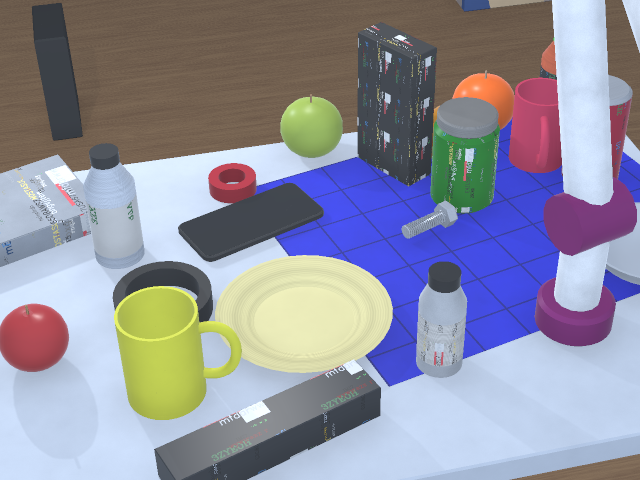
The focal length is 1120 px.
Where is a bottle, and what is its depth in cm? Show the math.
Location: (112, 209)
Edge pixels: (101, 144), (123, 267)
Size in the image = sqrt((123 - 101)^2 + (267 - 144)^2) = 125 px
Actual size ≈ 13.9 cm
Distance = focal length * actual size / size in the image = 1120 * 13.9 / 125 = 124.5 cm
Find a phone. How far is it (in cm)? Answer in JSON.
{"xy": [250, 221], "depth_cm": 126.3}
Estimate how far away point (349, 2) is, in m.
3.383
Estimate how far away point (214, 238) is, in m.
1.239
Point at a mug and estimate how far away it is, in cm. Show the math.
Location: (169, 361)
Edge pixels: (169, 287), (191, 411)
Size in the image = sqrt((191 - 169)^2 + (411 - 287)^2) = 126 px
Actual size ≈ 11.7 cm
Distance = focal length * actual size / size in the image = 1120 * 11.7 / 126 = 104.0 cm
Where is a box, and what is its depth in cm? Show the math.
Location: (396, 102)
Edge pixels: (397, 29), (397, 179)
Size in the image = 179 - 29 = 150 px
Actual size ≈ 17.7 cm
Distance = focal length * actual size / size in the image = 1120 * 17.7 / 150 = 132.2 cm
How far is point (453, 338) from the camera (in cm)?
104.5
